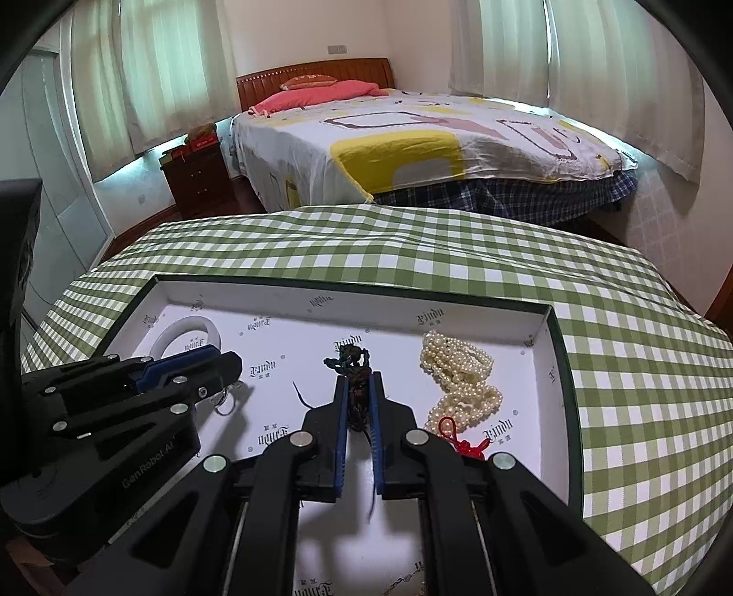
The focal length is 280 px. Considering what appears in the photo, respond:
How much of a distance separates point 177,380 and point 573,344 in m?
0.245

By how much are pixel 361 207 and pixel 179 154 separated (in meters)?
1.901

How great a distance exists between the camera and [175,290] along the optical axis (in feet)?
0.742

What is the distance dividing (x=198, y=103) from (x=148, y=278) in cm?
213.1

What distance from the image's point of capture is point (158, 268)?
0.296m

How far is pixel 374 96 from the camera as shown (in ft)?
4.880

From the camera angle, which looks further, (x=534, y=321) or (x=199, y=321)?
(x=199, y=321)

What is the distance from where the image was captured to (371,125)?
0.431 meters

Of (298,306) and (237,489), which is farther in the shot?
(298,306)

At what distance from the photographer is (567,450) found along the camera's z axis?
0.093 meters

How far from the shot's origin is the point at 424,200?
0.412m

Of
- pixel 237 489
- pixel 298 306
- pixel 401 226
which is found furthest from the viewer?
pixel 401 226

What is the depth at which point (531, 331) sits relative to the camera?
0.157m

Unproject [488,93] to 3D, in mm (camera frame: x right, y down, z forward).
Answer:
(800, -1347, 1166)

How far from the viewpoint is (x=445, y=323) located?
0.566 feet

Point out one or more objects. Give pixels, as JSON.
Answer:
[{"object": "dark cord bracelet", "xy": [355, 367]}]

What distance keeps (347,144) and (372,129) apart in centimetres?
10.1

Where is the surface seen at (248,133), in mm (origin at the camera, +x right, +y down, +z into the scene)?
(-514, -855, 1048)
